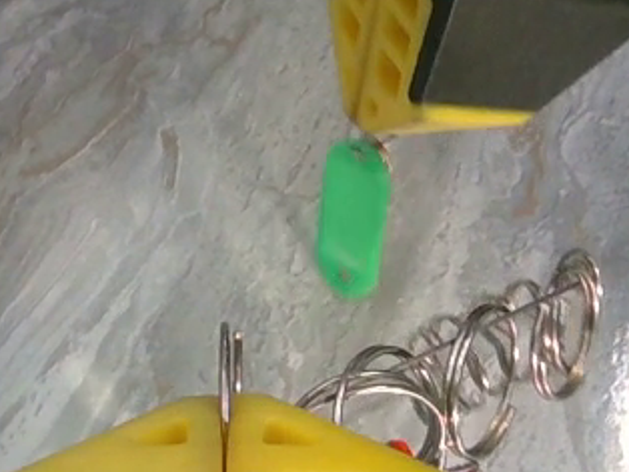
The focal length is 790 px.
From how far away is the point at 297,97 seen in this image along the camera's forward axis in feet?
0.90

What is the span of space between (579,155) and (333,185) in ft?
0.31

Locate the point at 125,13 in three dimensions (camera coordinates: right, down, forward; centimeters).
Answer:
(-7.2, -8.4, 28.5)

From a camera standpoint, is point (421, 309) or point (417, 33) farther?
point (421, 309)

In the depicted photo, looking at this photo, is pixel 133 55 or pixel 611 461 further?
pixel 133 55

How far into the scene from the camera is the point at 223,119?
10.51 inches

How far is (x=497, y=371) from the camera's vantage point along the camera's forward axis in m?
0.24

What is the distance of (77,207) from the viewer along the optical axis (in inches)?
9.72

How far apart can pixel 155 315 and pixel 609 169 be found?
0.506 feet

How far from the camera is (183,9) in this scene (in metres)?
0.29

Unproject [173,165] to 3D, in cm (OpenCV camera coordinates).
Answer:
(-4.7, -2.4, 25.7)

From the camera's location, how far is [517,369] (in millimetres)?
237

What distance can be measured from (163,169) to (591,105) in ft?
0.49

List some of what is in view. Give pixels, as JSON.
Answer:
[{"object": "red key", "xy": [409, 443]}, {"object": "keyring", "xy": [483, 353]}]

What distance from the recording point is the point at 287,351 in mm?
233

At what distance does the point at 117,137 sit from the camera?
26.0 centimetres

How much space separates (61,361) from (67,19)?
0.434 feet

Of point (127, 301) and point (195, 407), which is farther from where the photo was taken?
point (127, 301)
